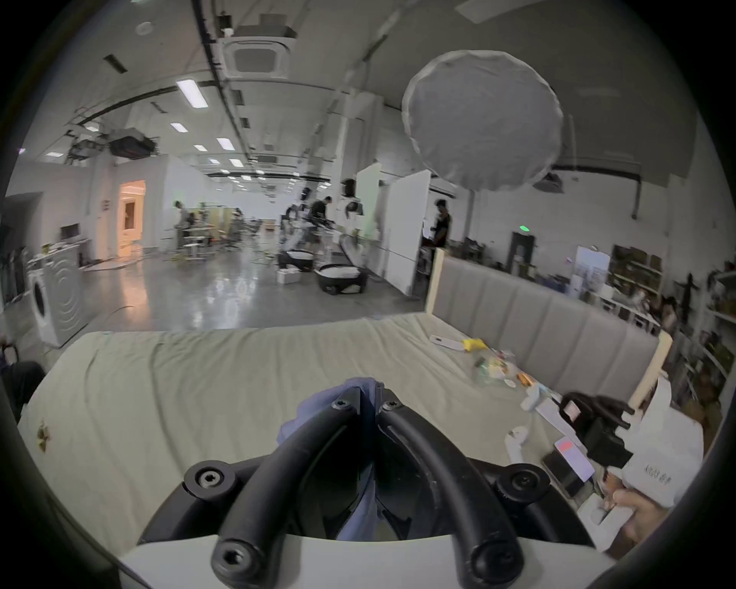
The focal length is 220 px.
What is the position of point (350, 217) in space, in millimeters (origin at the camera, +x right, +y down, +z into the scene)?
(-219, -976, 2625)

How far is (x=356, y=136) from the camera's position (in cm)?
499.6

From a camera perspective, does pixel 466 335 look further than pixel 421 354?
Yes

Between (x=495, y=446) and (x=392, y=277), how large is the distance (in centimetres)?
312.1

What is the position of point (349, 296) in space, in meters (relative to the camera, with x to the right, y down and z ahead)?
(-0.248, 0.011, 2.903)

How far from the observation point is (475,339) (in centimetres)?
87.7

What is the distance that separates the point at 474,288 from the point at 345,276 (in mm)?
2028

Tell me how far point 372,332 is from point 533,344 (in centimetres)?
68.2

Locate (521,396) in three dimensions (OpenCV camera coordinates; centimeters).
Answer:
(53.0, 34.7, 58.1)

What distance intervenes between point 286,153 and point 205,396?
779.2 cm

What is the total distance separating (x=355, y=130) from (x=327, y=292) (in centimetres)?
494.6

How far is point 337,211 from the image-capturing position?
277.0 cm

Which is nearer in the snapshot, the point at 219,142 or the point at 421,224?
the point at 421,224

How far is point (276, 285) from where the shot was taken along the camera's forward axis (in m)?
3.033

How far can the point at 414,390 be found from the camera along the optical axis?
0.617 meters

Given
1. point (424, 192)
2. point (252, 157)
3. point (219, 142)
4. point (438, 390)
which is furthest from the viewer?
point (252, 157)

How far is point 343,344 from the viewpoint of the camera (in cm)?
83.8

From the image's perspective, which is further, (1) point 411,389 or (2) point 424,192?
(2) point 424,192

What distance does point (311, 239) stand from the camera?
413.1cm

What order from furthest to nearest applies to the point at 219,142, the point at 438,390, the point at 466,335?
the point at 219,142, the point at 466,335, the point at 438,390

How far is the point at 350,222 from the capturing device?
2.643m

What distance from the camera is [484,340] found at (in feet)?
2.911

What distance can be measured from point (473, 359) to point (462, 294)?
1.114 ft
